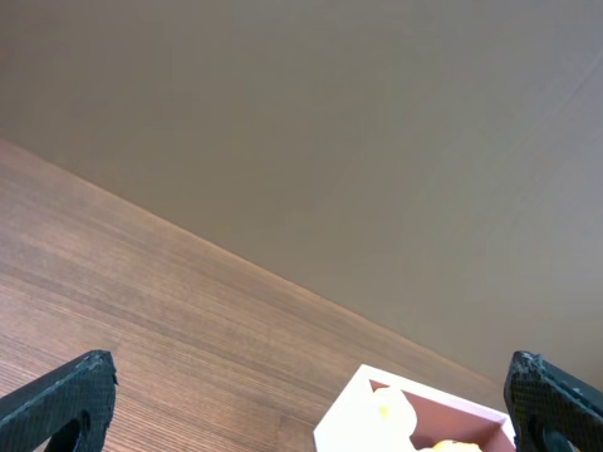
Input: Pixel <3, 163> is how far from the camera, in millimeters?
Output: 545
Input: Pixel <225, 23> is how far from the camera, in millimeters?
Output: 545
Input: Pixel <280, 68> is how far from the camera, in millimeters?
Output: 561
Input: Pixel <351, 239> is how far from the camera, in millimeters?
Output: 640
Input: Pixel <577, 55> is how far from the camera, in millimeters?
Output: 538
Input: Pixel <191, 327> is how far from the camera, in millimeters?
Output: 445
